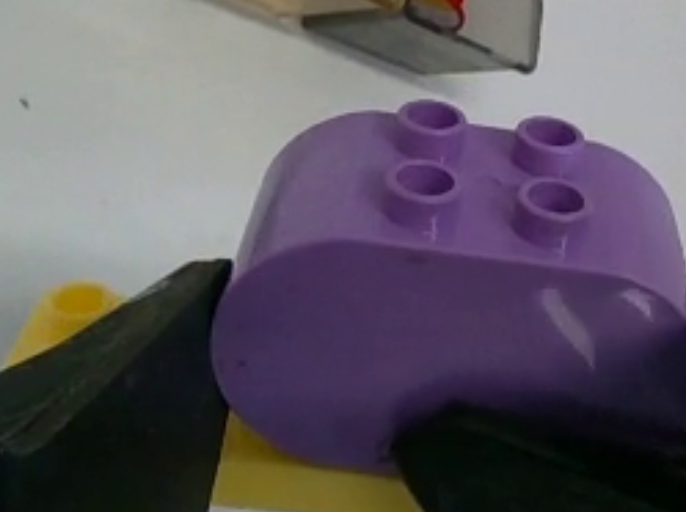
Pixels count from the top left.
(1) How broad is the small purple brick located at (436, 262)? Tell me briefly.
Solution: Somewhere near 0.039 meters.
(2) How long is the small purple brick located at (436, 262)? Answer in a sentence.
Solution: I'd guess 0.057 meters.
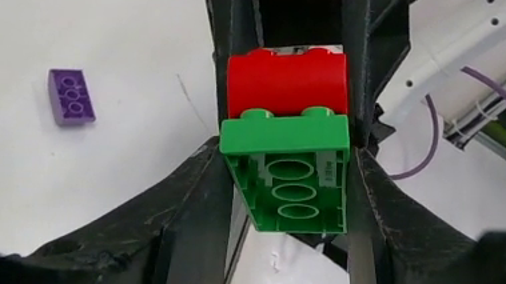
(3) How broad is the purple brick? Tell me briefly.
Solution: Somewhere near 0.036 meters.
